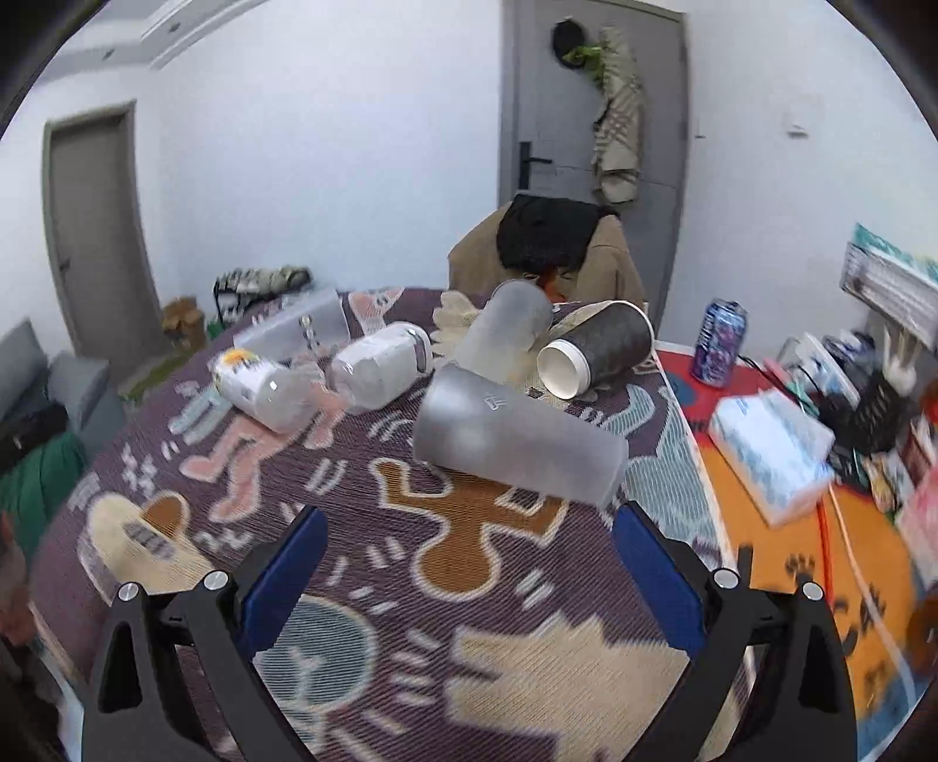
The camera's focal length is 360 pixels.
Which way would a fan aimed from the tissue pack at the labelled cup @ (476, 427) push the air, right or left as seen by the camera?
left

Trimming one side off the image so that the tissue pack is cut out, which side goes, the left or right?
right

